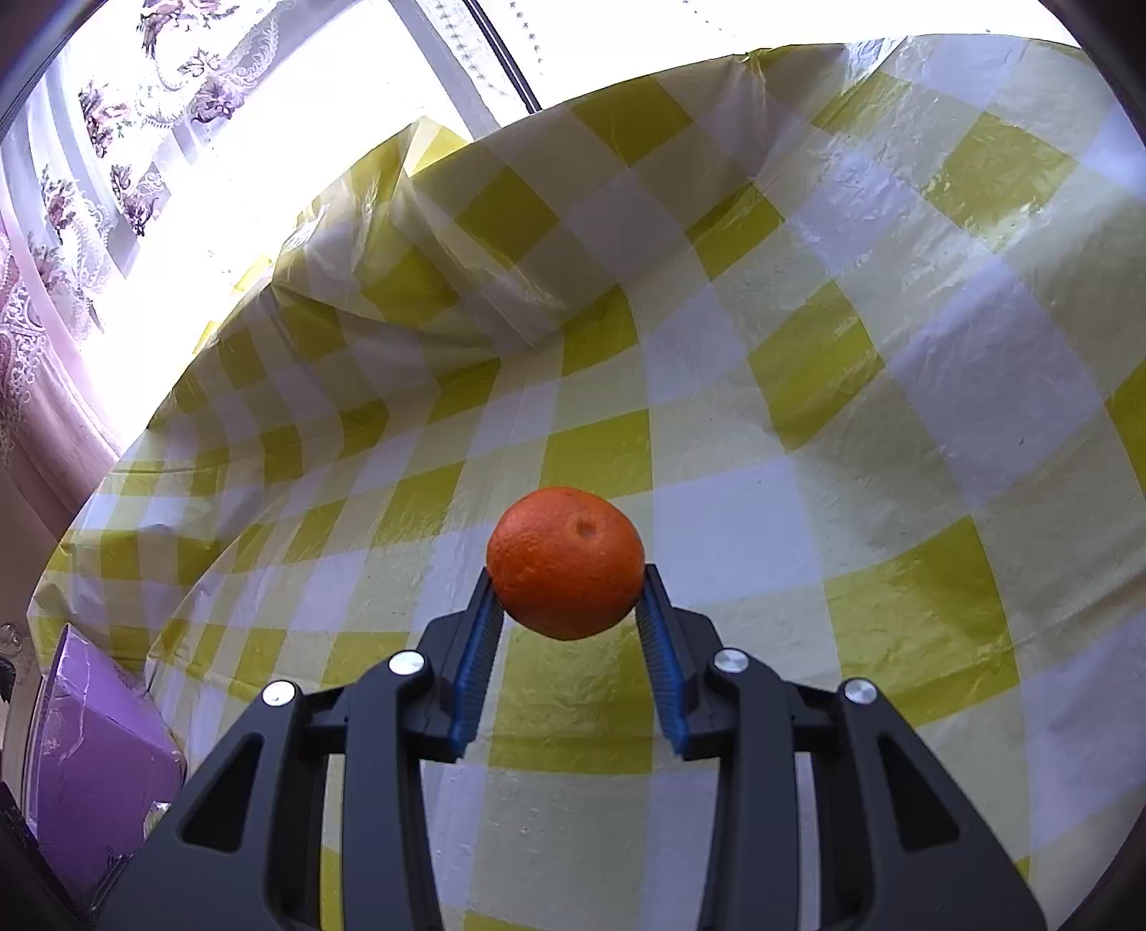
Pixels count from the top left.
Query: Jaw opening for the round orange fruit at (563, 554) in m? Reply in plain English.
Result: The round orange fruit at (563, 554) is approximately 0.039 m in width.
